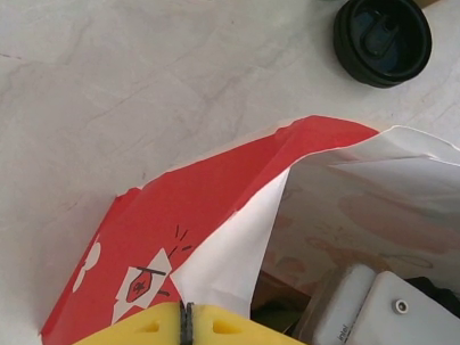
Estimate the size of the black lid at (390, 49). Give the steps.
Physical size ≈ 8.8 cm
Edge pixels: (350, 0), (413, 76)
Size in the image = sqrt((413 - 350)^2 + (76 - 0)^2) = 99 px
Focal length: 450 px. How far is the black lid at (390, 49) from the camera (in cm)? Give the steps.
Depth = focal length * physical size / size in the image = 450 * 8.8 / 99 = 40.0 cm
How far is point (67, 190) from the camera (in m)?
0.31
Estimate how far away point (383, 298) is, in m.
0.17
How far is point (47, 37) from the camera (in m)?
0.32
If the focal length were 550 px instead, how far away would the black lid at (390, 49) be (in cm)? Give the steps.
Depth = focal length * physical size / size in the image = 550 * 8.8 / 99 = 48.9 cm
